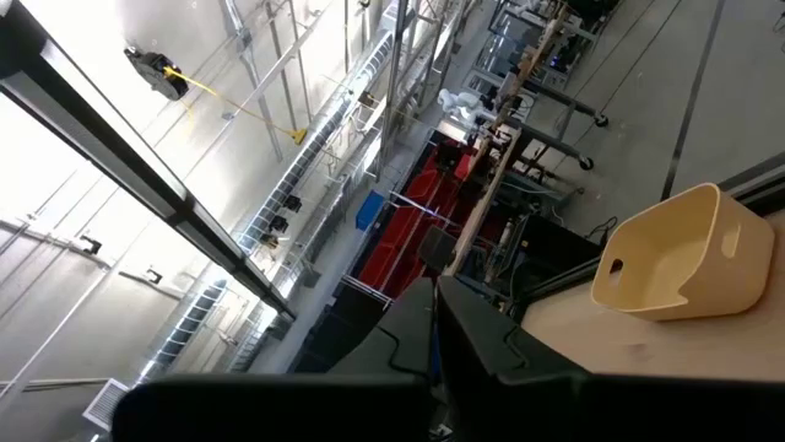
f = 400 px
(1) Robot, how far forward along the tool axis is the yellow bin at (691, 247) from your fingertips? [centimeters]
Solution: Approximately 27.6 centimeters.
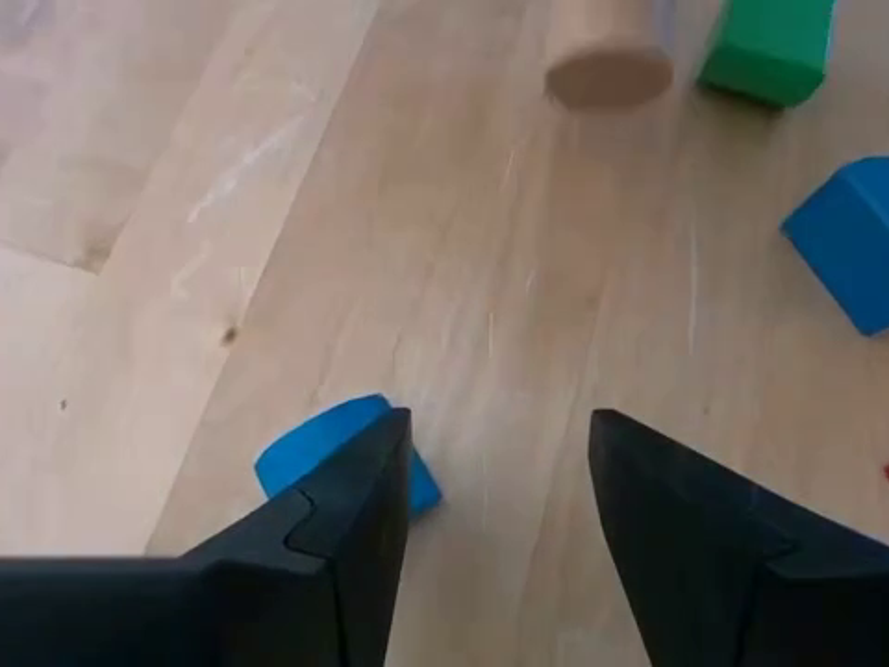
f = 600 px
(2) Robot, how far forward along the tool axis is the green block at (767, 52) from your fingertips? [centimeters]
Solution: Approximately 8.1 centimeters.
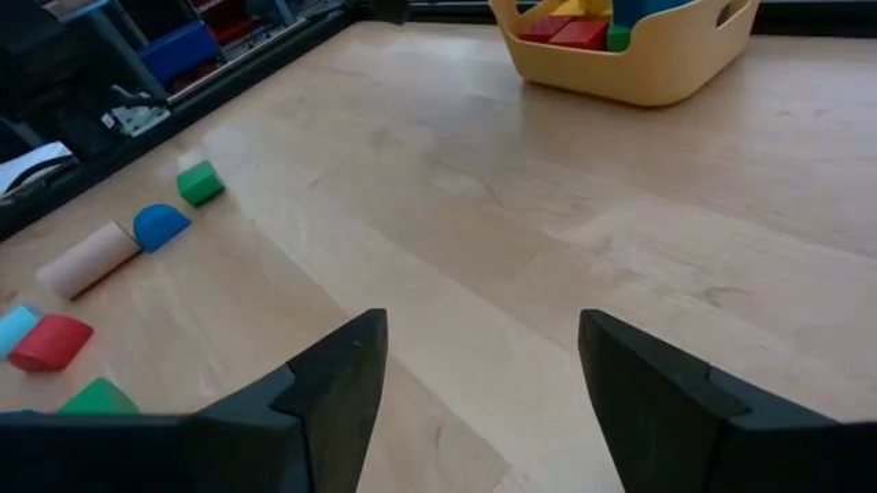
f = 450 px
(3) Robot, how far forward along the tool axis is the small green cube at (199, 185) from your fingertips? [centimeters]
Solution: Approximately 26.1 centimeters.
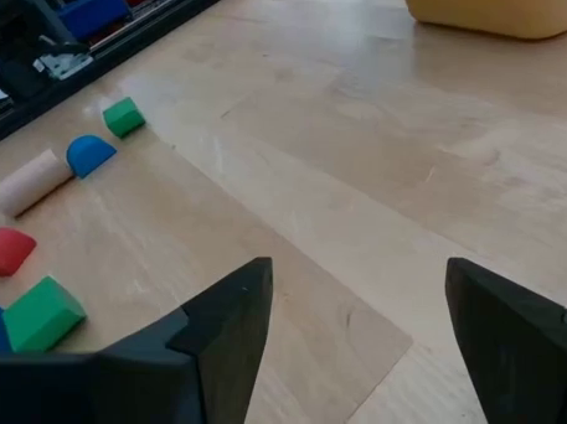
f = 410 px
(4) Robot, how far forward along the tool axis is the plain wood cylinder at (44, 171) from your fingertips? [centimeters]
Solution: Approximately 23.0 centimeters.
